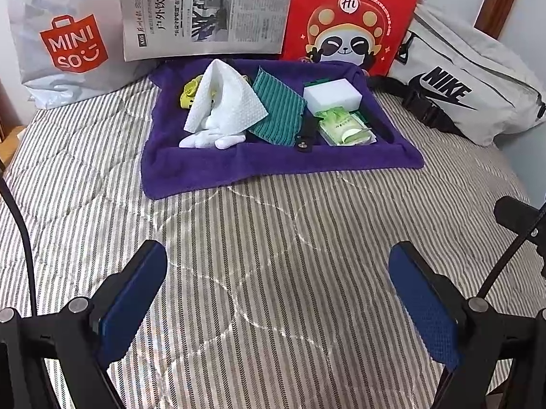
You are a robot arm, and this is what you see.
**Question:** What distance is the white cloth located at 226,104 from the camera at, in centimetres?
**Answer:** From where the picture was taken, the white cloth located at 226,104 is about 35 cm away.

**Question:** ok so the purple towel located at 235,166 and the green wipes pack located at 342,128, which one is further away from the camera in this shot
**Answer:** In this photo, of the purple towel located at 235,166 and the green wipes pack located at 342,128, the more distant one is the green wipes pack.

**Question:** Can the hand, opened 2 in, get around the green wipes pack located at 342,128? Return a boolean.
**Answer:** False

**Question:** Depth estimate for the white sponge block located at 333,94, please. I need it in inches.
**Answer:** Along the camera's viewing axis, the white sponge block located at 333,94 is 17 in out.

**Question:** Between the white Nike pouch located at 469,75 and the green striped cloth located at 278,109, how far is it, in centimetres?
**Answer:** The distance of the green striped cloth located at 278,109 from the white Nike pouch located at 469,75 is about 38 cm.

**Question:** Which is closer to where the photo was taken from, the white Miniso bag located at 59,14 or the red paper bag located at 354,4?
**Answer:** In this photo, of the white Miniso bag located at 59,14 and the red paper bag located at 354,4, the one closer to the camera is the white Miniso bag.

